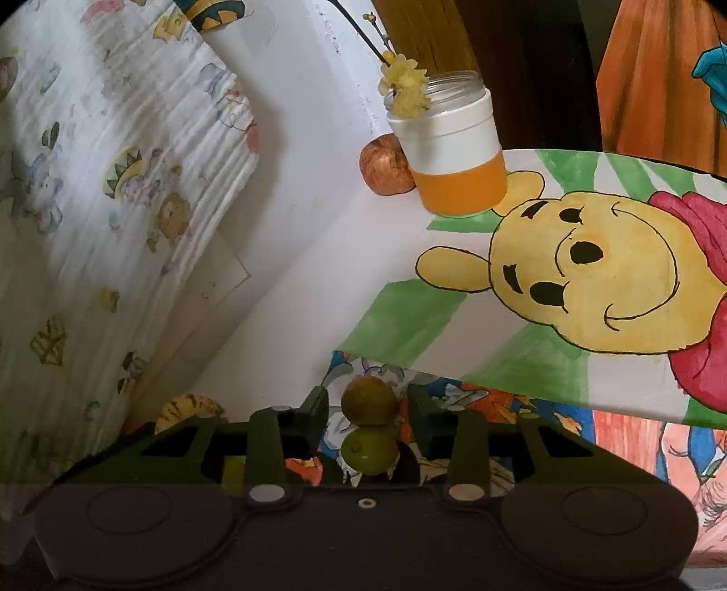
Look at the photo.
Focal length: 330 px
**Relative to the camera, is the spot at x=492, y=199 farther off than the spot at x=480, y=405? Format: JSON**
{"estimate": true}

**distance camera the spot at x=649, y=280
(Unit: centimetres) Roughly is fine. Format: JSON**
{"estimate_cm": 16}

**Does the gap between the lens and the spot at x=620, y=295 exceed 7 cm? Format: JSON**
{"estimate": true}

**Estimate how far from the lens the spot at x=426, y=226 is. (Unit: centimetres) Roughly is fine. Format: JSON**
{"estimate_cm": 28}

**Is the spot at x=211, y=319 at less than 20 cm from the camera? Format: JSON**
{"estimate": false}

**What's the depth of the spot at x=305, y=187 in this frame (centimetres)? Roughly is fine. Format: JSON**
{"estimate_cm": 32}

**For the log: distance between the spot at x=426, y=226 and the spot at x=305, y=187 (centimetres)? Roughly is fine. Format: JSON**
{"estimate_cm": 13}

